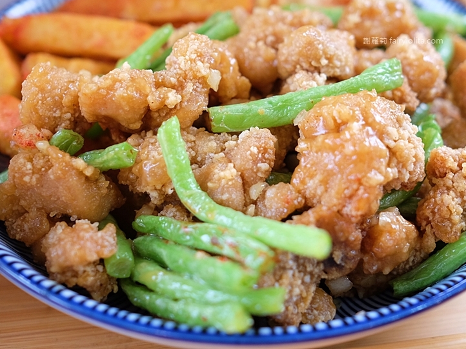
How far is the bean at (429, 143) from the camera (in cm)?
21.1
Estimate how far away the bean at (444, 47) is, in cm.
25.8
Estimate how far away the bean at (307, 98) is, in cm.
19.3
